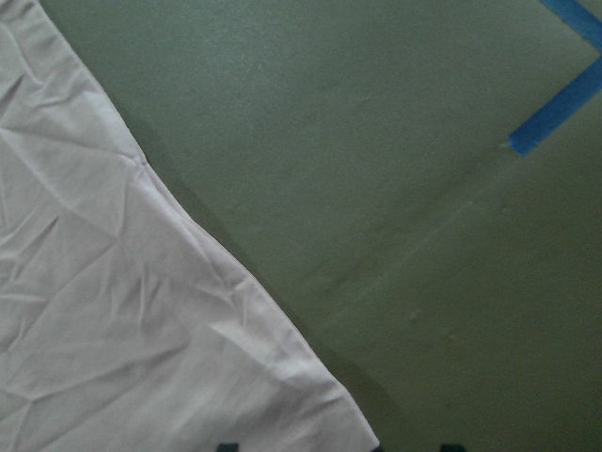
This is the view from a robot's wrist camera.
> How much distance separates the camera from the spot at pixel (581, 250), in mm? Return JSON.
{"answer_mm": 165}
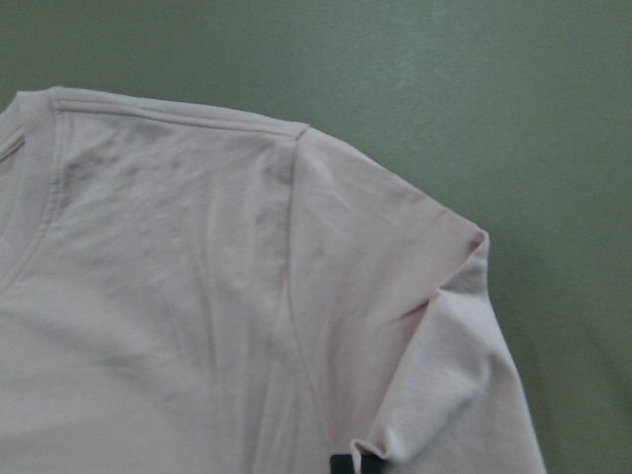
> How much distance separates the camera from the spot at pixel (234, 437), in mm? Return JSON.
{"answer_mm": 193}
